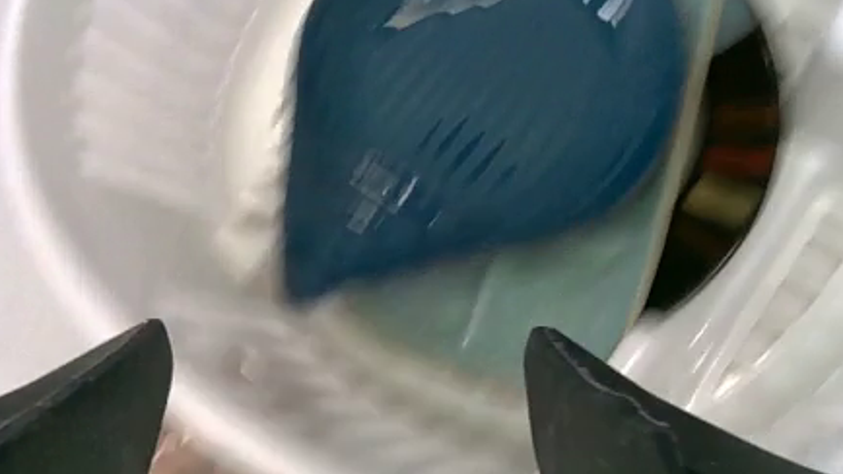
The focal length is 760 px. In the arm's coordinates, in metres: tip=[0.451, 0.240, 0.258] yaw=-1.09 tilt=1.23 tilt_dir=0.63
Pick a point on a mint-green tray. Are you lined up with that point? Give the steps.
Mint-green tray: pixel (572, 278)
Where the gripper would land, going straight down: (560, 441)
Gap right in the picture ≈ 0.021 m
Gap up in the picture ≈ 0.057 m
Picture right, in the arm's axes = (cos(yaw), sin(yaw)) = (cos(-1.09), sin(-1.09)) = (0.462, -0.887)
Picture up, in the arm's axes = (-sin(yaw), cos(yaw)) = (0.887, 0.462)
Move = gap right * picture right + gap up * picture up = 0.021 * (0.462, -0.887) + 0.057 * (0.887, 0.462) = (0.060, 0.008) m
Goal = tip + move = (0.451, 0.240) + (0.060, 0.008) = (0.511, 0.248) m
Distance to move = sqrt(0.060^2 + 0.008^2) = 0.061 m
Lined up (within 0.02 m)? 0.061 >= 0.02, so no
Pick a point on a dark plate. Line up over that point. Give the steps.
Dark plate: pixel (727, 152)
Where the gripper would land, going straight down: (560, 441)
Gap right in the picture ≈ 0.085 m
Gap up in the picture ≈ 0.113 m
Picture right, in the arm's axes = (cos(yaw), sin(yaw)) = (cos(-1.09), sin(-1.09)) = (0.462, -0.887)
Picture up, in the arm's axes = (-sin(yaw), cos(yaw)) = (0.887, 0.462)
Move = gap right * picture right + gap up * picture up = 0.085 * (0.462, -0.887) + 0.113 * (0.887, 0.462) = (0.140, -0.023) m
Goal = tip + move = (0.451, 0.240) + (0.140, -0.023) = (0.591, 0.217) m
Distance to move = sqrt(0.140^2 + (-0.023)^2) = 0.142 m
Lined up before the move (within 0.02 m)? 0.142 >= 0.02, so no
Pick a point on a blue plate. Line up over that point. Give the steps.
Blue plate: pixel (484, 74)
Where the gripper would land, going straight down: (560, 441)
Gap right in the picture ≈ -0.003 m
Gap up in the picture ≈ 0.138 m
Picture right, in the arm's axes = (cos(yaw), sin(yaw)) = (cos(-1.09), sin(-1.09)) = (0.462, -0.887)
Picture up, in the arm's axes = (-sin(yaw), cos(yaw)) = (0.887, 0.462)
Move = gap right * picture right + gap up * picture up = -0.003 * (0.462, -0.887) + 0.138 * (0.887, 0.462) = (0.121, 0.066) m
Goal = tip + move = (0.451, 0.240) + (0.121, 0.066) = (0.572, 0.306) m
Distance to move = sqrt(0.121^2 + 0.066^2) = 0.138 m
Lined up before the move (within 0.02 m)? 0.138 >= 0.02, so no
